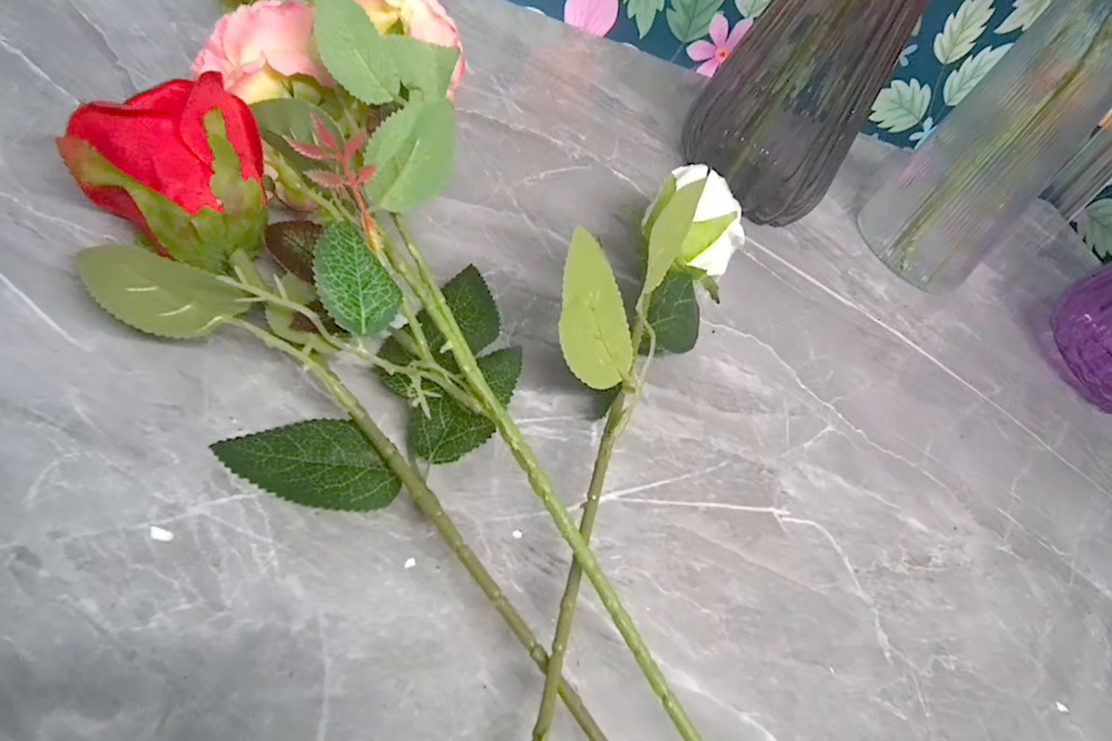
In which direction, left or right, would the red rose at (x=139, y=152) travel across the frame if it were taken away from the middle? left
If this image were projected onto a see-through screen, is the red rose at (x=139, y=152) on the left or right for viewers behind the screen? right
